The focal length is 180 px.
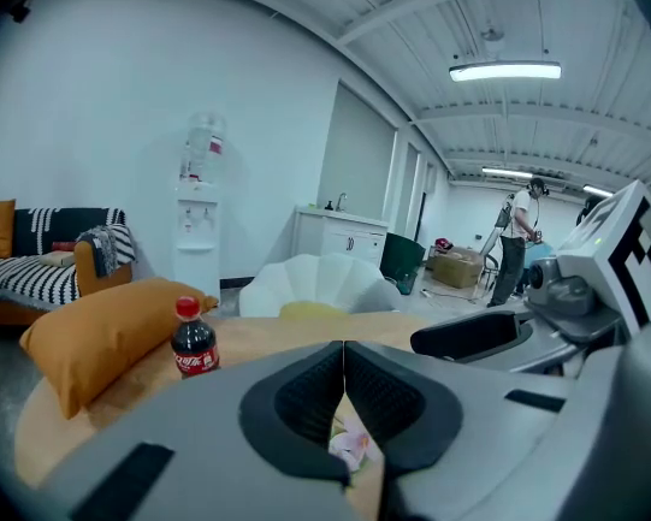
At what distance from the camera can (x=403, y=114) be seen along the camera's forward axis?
7.942ft

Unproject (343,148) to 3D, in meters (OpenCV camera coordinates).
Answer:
(0.200, -1.340, 1.956)

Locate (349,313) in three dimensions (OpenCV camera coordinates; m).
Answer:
(0.137, 0.309, 1.028)

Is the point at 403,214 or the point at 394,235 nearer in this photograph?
the point at 394,235

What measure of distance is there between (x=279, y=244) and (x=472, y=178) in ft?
16.293

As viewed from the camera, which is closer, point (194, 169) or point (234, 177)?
point (194, 169)

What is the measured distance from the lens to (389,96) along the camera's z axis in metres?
2.093

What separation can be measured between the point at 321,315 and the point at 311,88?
2043mm

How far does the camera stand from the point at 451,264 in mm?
2555

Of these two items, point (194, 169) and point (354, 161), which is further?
point (354, 161)

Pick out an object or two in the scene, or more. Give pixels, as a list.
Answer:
- flower [348, 440]

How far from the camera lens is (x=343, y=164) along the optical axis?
2.020 metres

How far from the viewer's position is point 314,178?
5.731ft

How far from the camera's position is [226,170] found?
123.8 cm

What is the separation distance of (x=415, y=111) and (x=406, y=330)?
3.371 m

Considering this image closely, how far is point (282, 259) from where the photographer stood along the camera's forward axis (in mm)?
1779

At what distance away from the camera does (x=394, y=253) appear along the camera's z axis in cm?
224.8

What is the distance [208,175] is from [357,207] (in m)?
1.841
